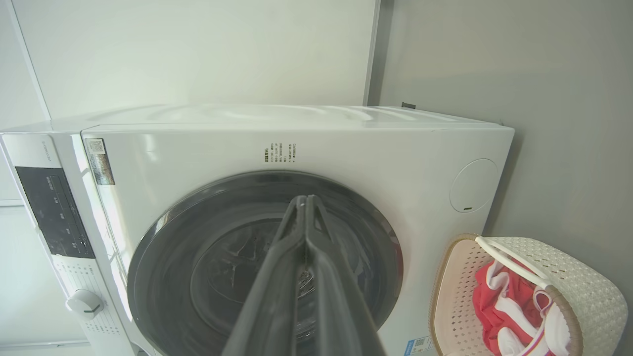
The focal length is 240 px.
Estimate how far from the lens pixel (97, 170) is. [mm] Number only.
342
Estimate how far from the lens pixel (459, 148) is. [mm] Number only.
424
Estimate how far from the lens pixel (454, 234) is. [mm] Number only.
484
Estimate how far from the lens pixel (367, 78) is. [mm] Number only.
909
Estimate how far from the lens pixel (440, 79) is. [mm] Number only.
664
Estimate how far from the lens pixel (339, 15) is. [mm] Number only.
818
